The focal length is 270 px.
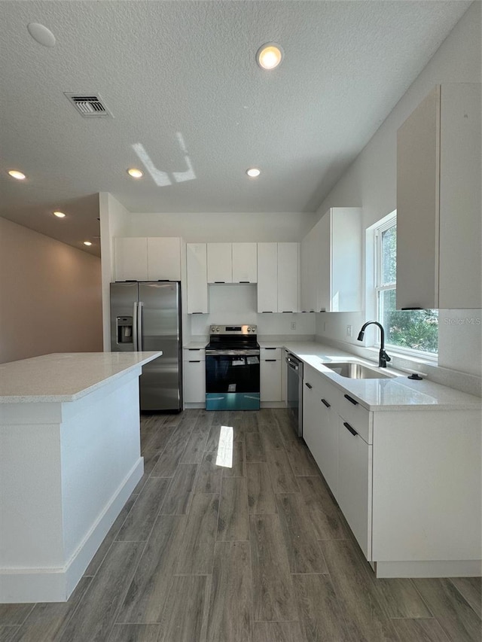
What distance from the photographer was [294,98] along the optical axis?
6.25 feet

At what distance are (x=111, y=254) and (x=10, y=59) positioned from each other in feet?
6.77

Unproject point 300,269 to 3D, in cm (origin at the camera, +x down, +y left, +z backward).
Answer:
(-75, -86, -389)

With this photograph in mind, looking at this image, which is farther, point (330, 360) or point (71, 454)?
point (330, 360)

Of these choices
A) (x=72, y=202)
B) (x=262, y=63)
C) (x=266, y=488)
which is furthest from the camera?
(x=72, y=202)

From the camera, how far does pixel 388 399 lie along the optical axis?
4.33 feet

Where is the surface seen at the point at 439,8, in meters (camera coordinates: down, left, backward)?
(-1.59, -1.01, -1.35)

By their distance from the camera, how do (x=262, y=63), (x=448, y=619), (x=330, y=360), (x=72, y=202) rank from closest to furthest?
(x=448, y=619) < (x=262, y=63) < (x=330, y=360) < (x=72, y=202)

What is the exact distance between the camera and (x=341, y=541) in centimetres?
154

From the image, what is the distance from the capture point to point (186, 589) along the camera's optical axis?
1277 millimetres

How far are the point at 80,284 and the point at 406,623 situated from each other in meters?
7.62

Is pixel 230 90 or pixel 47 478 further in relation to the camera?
pixel 230 90

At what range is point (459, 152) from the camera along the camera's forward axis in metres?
1.14

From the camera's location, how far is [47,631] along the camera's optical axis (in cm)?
111

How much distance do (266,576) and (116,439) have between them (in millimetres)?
1179

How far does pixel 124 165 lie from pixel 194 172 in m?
0.72

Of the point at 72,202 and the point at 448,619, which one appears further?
the point at 72,202

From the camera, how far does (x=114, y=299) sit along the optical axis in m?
3.47

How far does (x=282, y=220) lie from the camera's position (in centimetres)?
422

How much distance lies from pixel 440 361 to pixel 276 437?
1.81 metres

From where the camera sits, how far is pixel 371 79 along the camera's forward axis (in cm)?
176

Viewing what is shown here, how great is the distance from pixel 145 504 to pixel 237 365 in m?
1.99

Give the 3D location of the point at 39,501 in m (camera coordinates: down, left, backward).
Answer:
(0.84, 0.94, -1.24)
